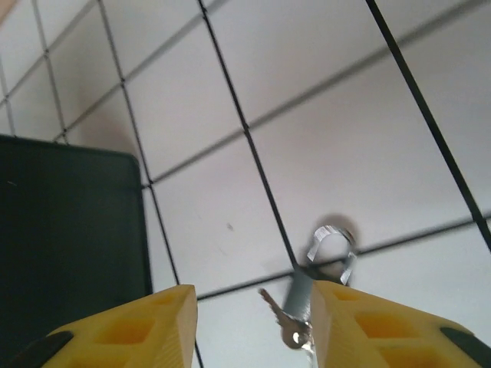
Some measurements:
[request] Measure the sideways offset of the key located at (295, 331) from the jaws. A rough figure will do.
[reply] 28 mm to the right
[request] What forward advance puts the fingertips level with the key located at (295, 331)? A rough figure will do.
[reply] 56 mm
